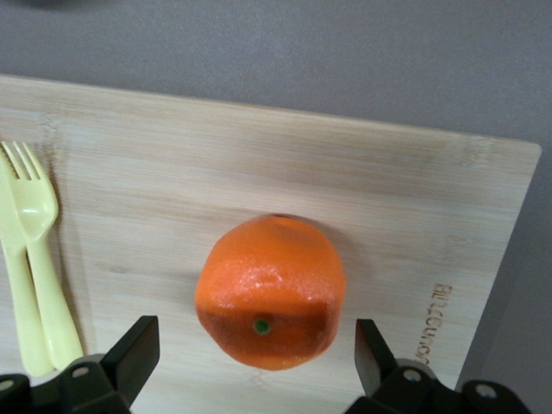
From where this photo was taken, how far away is the point at column 297, row 61 (cm)? 17.6
Tell me the distance from the viewpoint to the point at column 203, row 348. Give it in cm. 22.1
From the camera's point of view, which is nearer: the point at column 174, row 230 or the point at column 370, row 45? point at column 370, row 45
